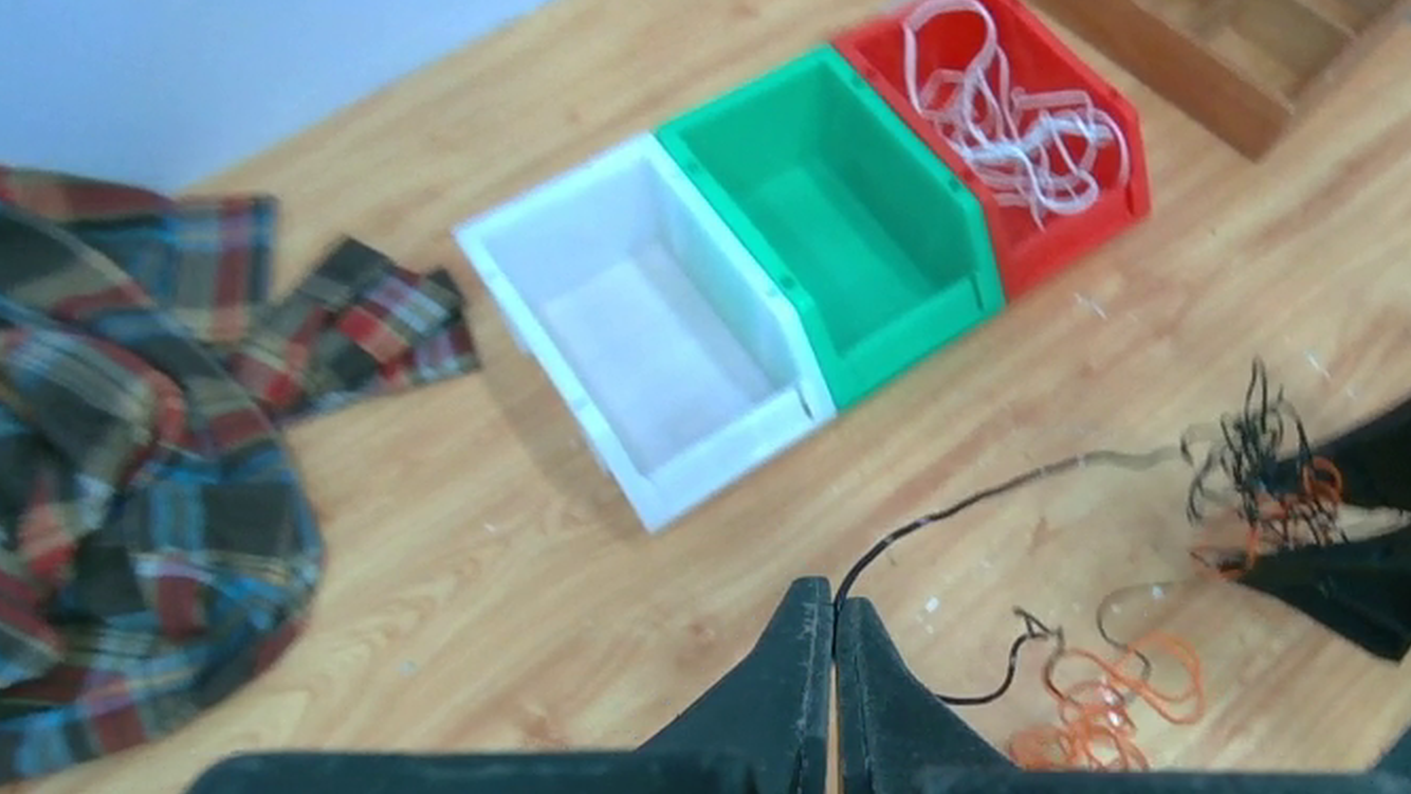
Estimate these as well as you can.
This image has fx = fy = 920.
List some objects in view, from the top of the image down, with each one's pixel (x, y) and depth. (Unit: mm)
1. green plastic bin: [881, 253], 571 mm
2. white plastic bin: [682, 365], 535 mm
3. orange cable: [1323, 485], 423 mm
4. orange cable: [1096, 727], 474 mm

